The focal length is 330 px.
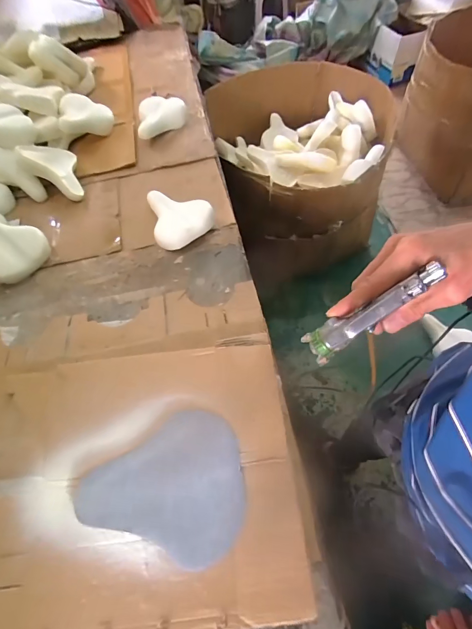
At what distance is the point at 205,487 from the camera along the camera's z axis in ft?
2.02

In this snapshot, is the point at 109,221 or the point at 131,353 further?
the point at 109,221

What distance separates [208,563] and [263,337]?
43.0 cm

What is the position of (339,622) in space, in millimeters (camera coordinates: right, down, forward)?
(171, 508, 547)

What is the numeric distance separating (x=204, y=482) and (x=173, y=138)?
126.8 centimetres

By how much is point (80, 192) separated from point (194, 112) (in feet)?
2.01

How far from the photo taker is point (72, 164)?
47.16 inches

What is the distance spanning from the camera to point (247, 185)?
4.293 ft

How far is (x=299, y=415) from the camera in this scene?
1.47 m

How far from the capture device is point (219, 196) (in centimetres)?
109.4

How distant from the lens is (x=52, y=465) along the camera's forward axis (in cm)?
66.0

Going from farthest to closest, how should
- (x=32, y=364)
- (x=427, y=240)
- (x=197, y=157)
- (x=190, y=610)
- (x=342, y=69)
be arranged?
(x=342, y=69) → (x=197, y=157) → (x=32, y=364) → (x=190, y=610) → (x=427, y=240)

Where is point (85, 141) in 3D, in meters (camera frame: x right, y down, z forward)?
(-0.590, -0.679, 1.302)

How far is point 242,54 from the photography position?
1.83m

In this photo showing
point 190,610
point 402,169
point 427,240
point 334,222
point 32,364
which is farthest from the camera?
point 402,169

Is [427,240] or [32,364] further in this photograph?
[32,364]

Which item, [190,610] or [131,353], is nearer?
[190,610]

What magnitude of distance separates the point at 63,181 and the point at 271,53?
169.7cm

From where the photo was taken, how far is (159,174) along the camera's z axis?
119.5cm

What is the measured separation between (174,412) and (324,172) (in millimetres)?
1256

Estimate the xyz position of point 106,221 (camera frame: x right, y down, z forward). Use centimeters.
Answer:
(-43.7, -31.3, 111.5)

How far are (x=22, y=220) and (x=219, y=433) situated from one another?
1026 mm

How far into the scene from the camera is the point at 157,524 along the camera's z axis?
0.59 meters
